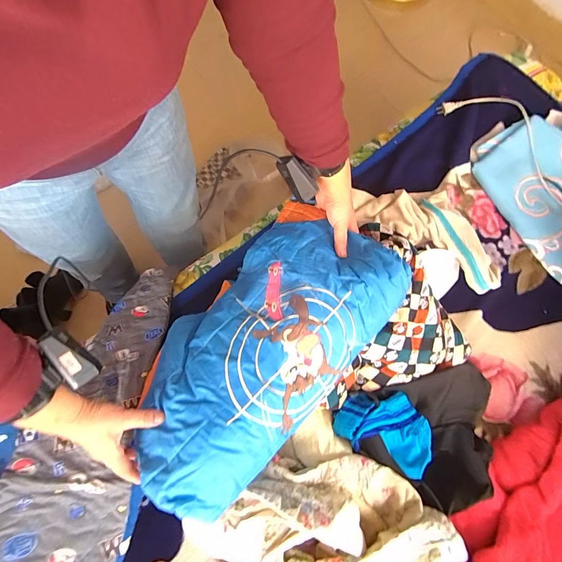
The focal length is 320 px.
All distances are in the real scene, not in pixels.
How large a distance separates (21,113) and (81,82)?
0.132ft

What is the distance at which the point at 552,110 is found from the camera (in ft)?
2.431

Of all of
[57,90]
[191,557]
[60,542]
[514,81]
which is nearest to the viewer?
[57,90]

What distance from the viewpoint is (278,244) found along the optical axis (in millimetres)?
525

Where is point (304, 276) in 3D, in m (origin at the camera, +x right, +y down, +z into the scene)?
(0.036, -0.007, 0.478)

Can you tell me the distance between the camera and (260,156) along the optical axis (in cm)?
101.2

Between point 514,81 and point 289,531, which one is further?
point 514,81

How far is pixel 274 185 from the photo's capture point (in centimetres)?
119.1

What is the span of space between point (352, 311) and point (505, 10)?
6.845ft

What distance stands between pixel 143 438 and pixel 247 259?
312mm

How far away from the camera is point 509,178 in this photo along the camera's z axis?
72.8cm

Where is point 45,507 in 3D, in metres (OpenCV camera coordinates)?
(-0.329, 0.317, 0.445)

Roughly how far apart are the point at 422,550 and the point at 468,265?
1.539ft

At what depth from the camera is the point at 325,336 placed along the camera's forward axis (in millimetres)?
442

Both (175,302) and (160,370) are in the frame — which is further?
(175,302)

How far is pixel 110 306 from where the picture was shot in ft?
3.726

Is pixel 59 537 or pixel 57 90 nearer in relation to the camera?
pixel 57 90

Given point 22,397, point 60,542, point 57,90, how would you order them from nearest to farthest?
point 57,90, point 22,397, point 60,542

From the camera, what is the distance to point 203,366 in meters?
0.442

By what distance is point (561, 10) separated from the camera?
1408 mm

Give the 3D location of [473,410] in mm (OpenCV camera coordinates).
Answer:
(341, 228, 561)

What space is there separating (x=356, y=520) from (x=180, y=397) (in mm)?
301

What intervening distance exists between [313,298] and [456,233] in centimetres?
36.7
